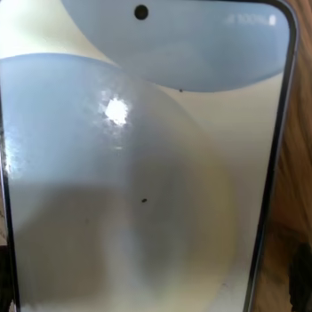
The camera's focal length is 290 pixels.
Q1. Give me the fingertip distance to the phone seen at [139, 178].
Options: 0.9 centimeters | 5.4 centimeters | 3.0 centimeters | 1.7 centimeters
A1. 3.0 centimeters

